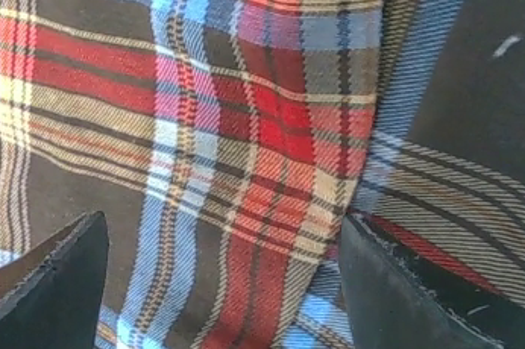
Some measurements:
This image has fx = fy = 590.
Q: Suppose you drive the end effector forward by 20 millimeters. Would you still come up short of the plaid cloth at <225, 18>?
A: Yes.
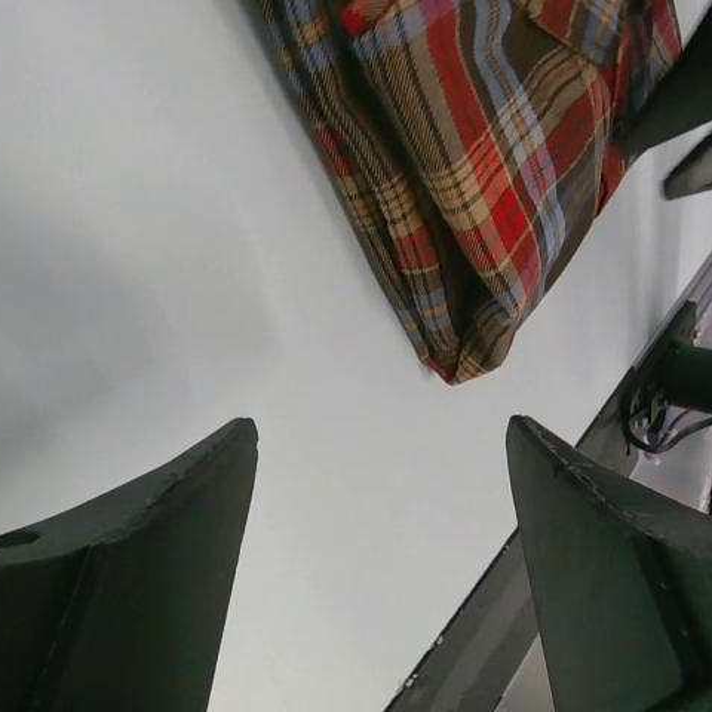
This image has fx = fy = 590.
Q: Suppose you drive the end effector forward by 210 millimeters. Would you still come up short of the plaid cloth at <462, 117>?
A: No.
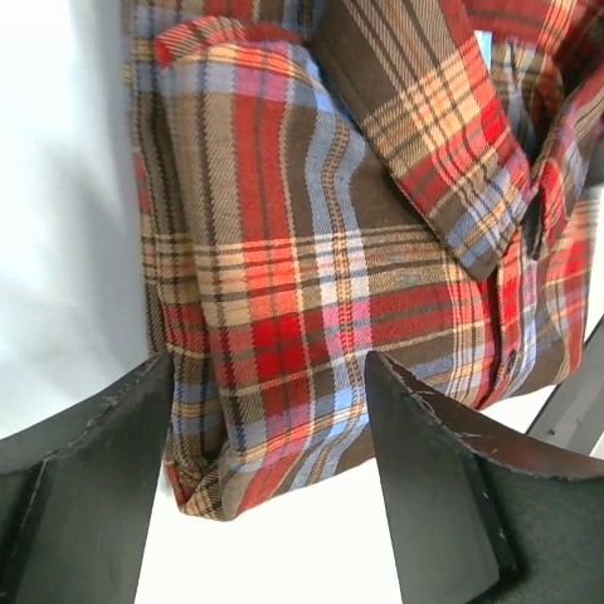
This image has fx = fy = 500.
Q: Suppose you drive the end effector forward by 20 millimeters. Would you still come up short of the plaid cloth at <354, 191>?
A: Yes.
